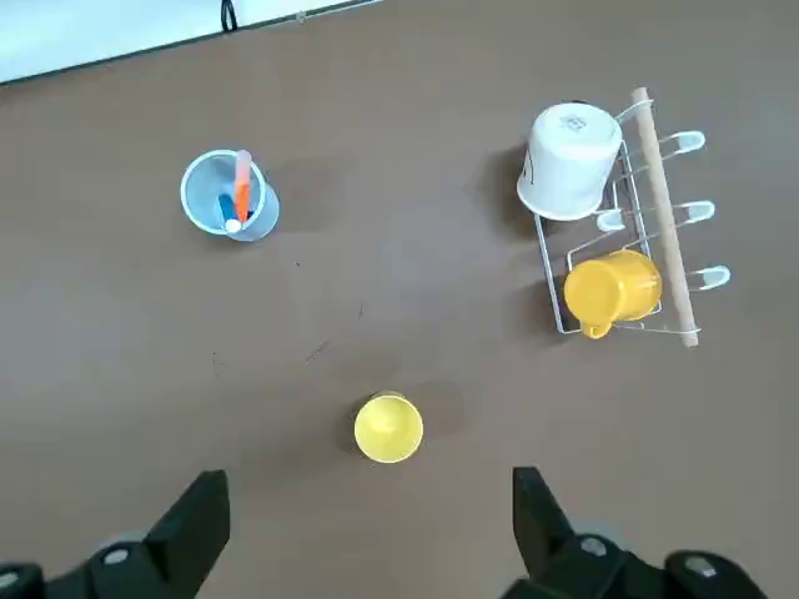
Query: To point the jaws dead-on at the yellow IKEA cup at (614, 287), how much should they move horizontally and vertically in the gripper frame? Tell me briefly.
Result: Go 210 millimetres to the right and 33 millimetres up.
Query: Could you estimate how far the yellow IKEA cup at (614, 287) is from the camera? Tell me briefly.
Result: Around 458 millimetres.
